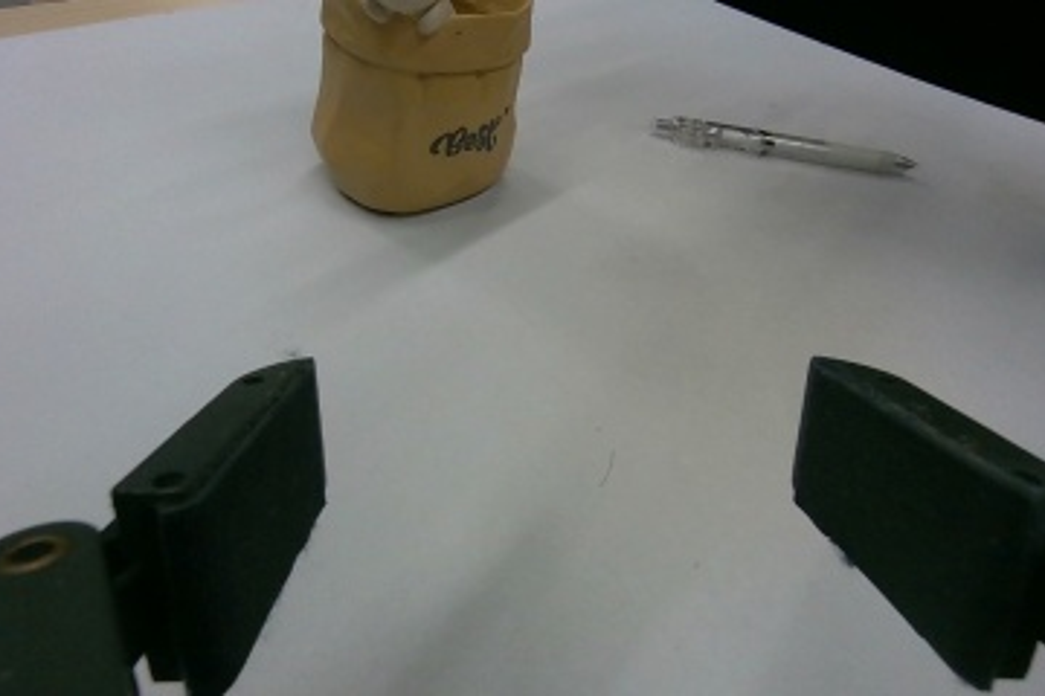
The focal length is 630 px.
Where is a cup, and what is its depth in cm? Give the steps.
Position in the image: (422, 131)
Opposite edges: (314, 107), (515, 107)
Apparent size = 515 - 314 = 201 px
Actual size ≈ 7.9 cm
Depth = focal length · actual size / apparent size = 630 · 7.9 / 201 = 24.8 cm
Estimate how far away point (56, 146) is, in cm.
26.2
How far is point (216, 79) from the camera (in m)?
0.321
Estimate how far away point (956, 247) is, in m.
0.306
